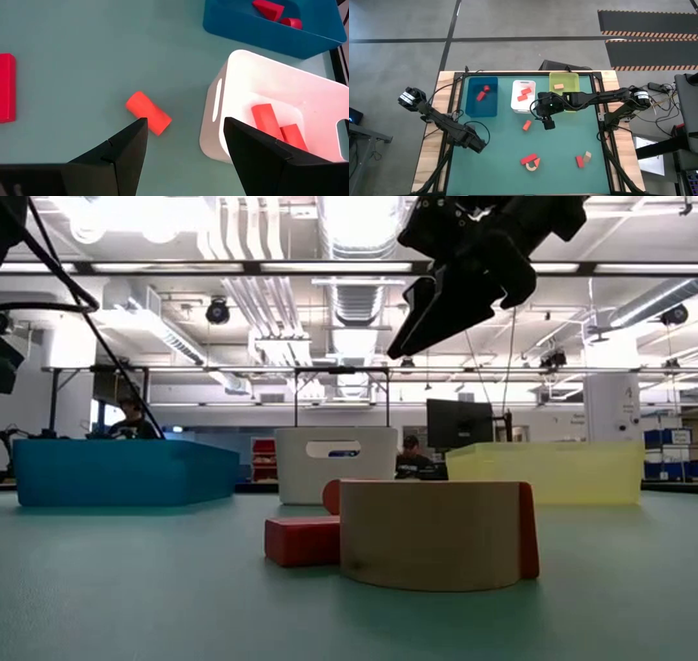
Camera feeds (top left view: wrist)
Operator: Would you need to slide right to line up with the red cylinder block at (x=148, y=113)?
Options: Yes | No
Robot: No
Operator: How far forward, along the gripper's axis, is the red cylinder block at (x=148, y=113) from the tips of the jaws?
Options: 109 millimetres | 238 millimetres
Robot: 109 millimetres
